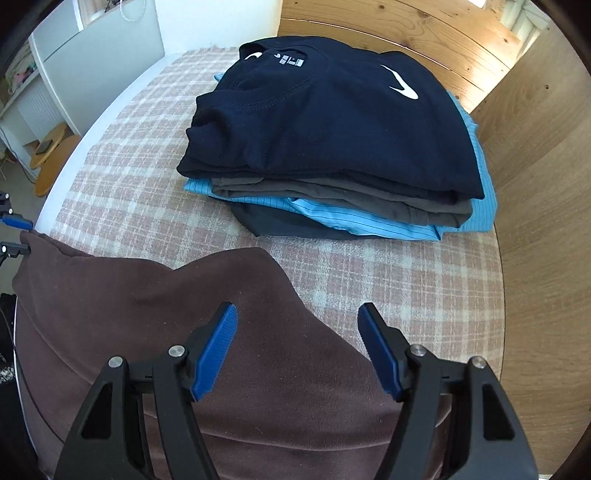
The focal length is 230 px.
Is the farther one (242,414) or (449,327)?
(449,327)

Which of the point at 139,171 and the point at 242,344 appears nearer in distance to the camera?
the point at 242,344

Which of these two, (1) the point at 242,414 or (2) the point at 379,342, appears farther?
(1) the point at 242,414

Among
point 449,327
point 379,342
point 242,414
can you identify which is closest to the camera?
point 379,342

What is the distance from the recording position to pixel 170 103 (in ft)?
0.835

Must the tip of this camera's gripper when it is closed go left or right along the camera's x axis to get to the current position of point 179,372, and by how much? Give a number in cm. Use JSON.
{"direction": "left", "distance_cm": 4.2}

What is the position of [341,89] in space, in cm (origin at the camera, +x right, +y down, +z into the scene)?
(3.7, -12.3, 14.6)

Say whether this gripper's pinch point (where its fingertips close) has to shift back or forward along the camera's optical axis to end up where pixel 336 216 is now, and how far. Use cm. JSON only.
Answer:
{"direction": "forward", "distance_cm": 4.6}

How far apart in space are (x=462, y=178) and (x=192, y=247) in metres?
0.237

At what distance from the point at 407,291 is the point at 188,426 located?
0.190m

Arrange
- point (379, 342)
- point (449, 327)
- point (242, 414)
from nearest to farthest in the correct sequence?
point (379, 342) < point (242, 414) < point (449, 327)

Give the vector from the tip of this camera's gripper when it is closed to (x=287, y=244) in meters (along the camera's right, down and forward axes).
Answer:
(-0.007, -0.038, 0.064)

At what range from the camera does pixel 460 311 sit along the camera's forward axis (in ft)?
0.577

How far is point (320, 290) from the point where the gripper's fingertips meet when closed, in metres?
0.053

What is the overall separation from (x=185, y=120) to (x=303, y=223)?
21.3 centimetres

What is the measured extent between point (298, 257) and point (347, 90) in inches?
5.68

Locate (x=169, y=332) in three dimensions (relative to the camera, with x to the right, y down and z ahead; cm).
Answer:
(-9.5, 6.6, 14.5)

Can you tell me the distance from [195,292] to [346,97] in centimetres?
18.9

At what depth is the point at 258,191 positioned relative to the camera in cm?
17.2

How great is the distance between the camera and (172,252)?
0.184 m

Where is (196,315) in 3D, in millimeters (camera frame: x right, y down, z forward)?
(-72, 51, 151)

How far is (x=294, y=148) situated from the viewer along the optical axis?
0.143 meters

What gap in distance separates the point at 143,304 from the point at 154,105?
0.303 m

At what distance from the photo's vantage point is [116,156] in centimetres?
21.6

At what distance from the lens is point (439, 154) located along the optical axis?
14.2 centimetres

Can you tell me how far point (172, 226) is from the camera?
0.192 meters

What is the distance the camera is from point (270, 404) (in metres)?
0.130
